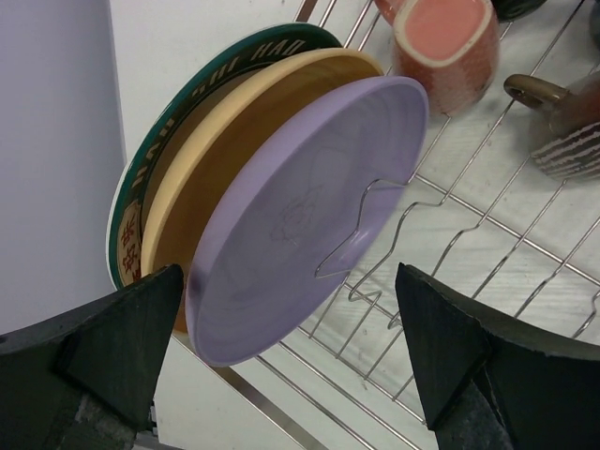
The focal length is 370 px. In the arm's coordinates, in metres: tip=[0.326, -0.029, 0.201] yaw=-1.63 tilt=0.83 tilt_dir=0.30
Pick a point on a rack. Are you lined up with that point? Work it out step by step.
Rack: pixel (501, 232)
Spot straight below the gripper: (359, 246)
Gap right in the picture ~ 0.104 m
Gap up in the picture ~ 0.010 m
Picture right, in the arm's axes = (cos(yaw), sin(yaw)) = (cos(-1.63), sin(-1.63)) = (-0.059, -0.998)
Picture up, in the arm's axes = (-sin(yaw), cos(yaw)) = (0.998, -0.059)
Move = gap right * picture right + gap up * picture up = 0.104 * (-0.059, -0.998) + 0.010 * (0.998, -0.059) = (0.004, -0.104) m
New position = tip + move = (0.326, -0.029) + (0.004, -0.104) = (0.330, -0.133) m
Distance to move = sqrt(0.004**2 + (-0.104)**2) = 0.104 m
Lined up (within 0.02 m)? 0.104 >= 0.02, so no
